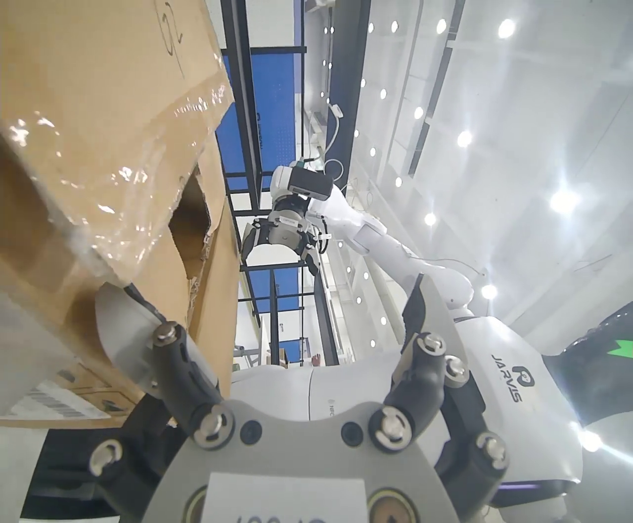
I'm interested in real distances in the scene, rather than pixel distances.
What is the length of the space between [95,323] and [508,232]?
5226 millimetres

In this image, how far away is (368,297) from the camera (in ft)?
19.41

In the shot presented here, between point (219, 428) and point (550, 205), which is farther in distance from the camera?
point (550, 205)

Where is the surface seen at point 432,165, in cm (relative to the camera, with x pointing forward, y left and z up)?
(446.7, -250.5, 193.0)

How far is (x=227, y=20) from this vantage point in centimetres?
53.4

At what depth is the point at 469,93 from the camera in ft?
12.27

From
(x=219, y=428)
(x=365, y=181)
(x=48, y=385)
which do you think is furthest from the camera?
(x=365, y=181)

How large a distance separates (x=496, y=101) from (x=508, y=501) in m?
5.15

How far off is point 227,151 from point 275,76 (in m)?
0.98

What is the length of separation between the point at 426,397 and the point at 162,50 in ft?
0.62

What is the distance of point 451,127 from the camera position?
13.508ft

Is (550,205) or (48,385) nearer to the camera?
(48,385)

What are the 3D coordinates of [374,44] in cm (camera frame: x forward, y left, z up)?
(458.4, -147.7, 453.0)

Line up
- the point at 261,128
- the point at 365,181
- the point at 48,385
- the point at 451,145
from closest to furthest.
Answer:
the point at 48,385, the point at 261,128, the point at 451,145, the point at 365,181

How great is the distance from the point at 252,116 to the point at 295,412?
3.464ft

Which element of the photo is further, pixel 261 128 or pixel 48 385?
pixel 261 128

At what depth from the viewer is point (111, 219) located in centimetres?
6.5

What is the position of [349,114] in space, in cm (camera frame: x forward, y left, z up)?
(74.0, -14.9, 48.3)

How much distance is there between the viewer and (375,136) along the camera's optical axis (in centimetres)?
528.3

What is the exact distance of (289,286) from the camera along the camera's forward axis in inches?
159.86

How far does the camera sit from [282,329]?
4.54 meters

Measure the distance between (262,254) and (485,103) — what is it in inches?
172.51

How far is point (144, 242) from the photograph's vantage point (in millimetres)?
78
